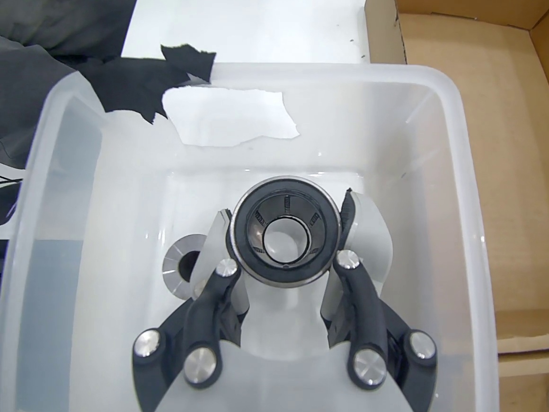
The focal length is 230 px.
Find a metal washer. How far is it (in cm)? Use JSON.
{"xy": [171, 273], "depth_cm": 12.9}
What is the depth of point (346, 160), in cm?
18.2
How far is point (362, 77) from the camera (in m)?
0.10
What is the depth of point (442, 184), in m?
0.10
